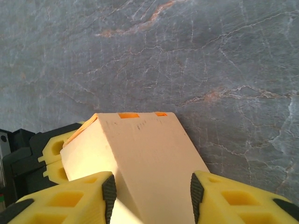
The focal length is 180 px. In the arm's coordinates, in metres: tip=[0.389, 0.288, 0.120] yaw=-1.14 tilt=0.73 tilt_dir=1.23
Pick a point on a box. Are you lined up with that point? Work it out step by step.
Box: pixel (135, 149)
Spot straight below the gripper: (207, 148)
Gap right in the picture ≈ -0.018 m
Gap up in the picture ≈ 0.011 m
Picture right, in the arm's axes = (cos(yaw), sin(yaw)) = (cos(-1.14), sin(-1.14)) = (0.418, -0.909)
Picture up, in the arm's axes = (-sin(yaw), cos(yaw)) = (0.909, 0.418)
Move = gap right × picture right + gap up × picture up = -0.018 × (0.418, -0.909) + 0.011 × (0.909, 0.418) = (0.002, 0.021) m
Goal = tip + move = (0.389, 0.288) + (0.002, 0.021) = (0.391, 0.309) m
Length of the move = √(0.002² + 0.021²) = 0.021 m
Lined up (within 0.02 m)? 0.021 ≥ 0.02, so no
